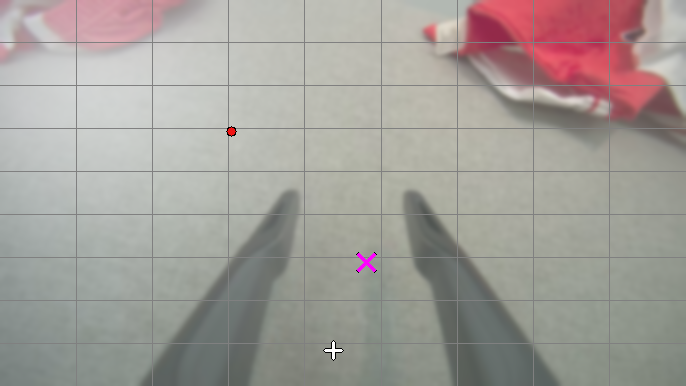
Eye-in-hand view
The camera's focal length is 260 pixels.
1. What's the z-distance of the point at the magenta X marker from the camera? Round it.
5 inches
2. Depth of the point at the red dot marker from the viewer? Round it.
6 inches
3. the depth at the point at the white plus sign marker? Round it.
4 inches
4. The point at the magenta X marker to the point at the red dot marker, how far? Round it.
4 inches
